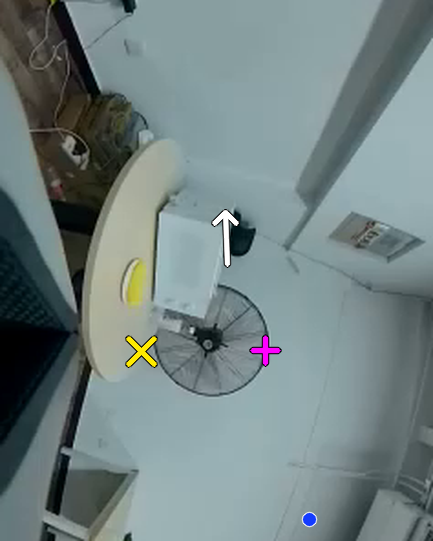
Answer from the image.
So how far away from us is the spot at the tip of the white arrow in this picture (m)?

1.09 m

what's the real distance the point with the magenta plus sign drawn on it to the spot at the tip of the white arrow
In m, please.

1.04 m

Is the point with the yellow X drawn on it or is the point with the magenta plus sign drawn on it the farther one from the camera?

the point with the magenta plus sign drawn on it

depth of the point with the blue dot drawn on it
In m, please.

1.83 m

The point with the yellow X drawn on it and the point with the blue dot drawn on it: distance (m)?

2.30 m

